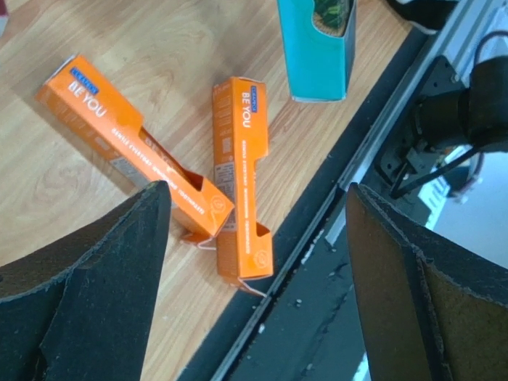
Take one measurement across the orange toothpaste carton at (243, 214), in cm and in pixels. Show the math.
Physical size ≈ 17.9 cm
Edges: (238, 77), (246, 289)
Size in pixels = sqrt((246 - 238)^2 + (289 - 77)^2) = 212 px
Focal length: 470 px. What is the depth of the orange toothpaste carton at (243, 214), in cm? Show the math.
Depth = focal length * physical size / size in pixels = 470 * 17.9 / 212 = 39.7 cm
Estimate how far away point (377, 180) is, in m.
0.507
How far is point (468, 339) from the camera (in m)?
0.065
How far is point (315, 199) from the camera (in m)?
0.462
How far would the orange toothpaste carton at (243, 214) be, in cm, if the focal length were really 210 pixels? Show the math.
Depth = focal length * physical size / size in pixels = 210 * 17.9 / 212 = 17.7 cm
